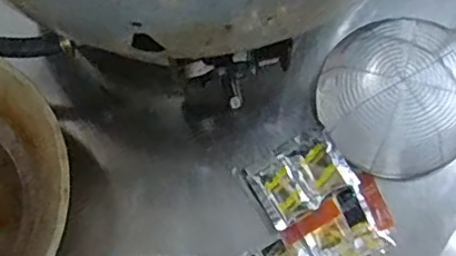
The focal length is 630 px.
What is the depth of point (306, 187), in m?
0.577
